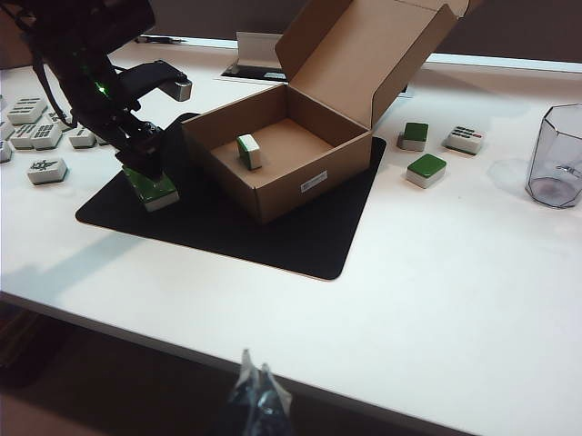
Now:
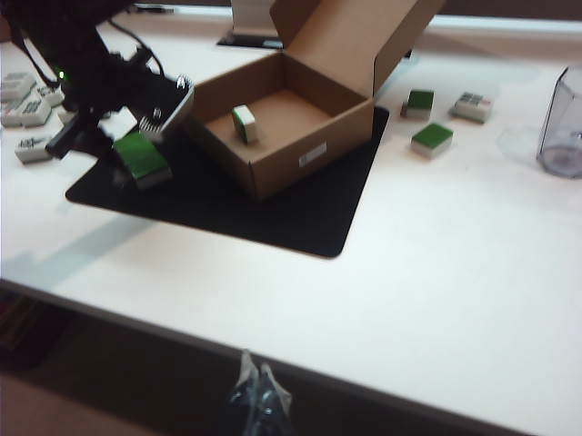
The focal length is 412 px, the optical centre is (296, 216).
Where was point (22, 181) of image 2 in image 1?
[33, 201]
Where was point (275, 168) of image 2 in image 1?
[278, 193]
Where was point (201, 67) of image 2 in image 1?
[206, 97]
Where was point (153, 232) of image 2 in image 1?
[158, 252]
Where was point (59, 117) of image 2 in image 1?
[70, 141]
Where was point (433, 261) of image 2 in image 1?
[428, 284]
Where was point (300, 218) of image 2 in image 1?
[301, 241]
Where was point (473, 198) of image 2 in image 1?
[465, 225]
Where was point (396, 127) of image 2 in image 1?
[392, 157]
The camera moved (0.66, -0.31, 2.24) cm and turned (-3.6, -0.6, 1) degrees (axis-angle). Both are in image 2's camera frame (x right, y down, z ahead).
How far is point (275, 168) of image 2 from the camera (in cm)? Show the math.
In image 1: (278, 193)
Lens distortion: small
Corrected for the turn = (278, 193) rotated by (3.6, 0.6, -1) degrees = (282, 167)
Parallax in x = 282 - 275 = 7 px, too small to triangulate
Depth ≈ 46.6 cm
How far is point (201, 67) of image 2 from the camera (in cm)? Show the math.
In image 1: (206, 97)
Lens distortion: small
Corrected for the turn = (206, 97) rotated by (3.6, 0.6, -1) degrees = (206, 70)
Parallax in x = 206 - 201 = 5 px, too small to triangulate
Depth ≈ 75.0 cm
